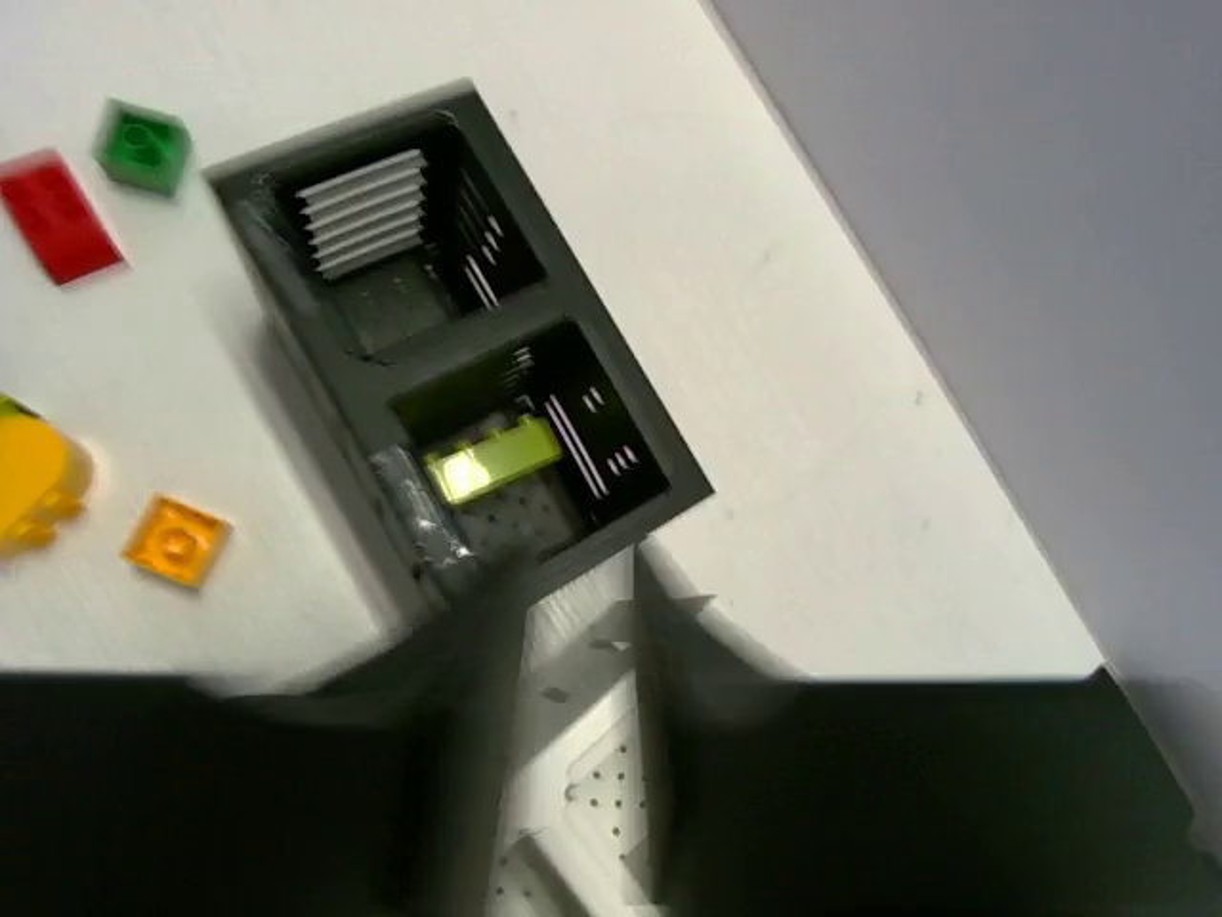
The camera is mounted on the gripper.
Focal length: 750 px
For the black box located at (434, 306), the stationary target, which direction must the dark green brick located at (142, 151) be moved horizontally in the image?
right
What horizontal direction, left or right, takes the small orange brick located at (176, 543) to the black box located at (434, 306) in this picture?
right
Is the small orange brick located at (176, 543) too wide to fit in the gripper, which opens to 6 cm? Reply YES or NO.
NO
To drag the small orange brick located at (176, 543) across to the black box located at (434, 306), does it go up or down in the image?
up
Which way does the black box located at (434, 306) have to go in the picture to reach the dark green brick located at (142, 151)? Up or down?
up
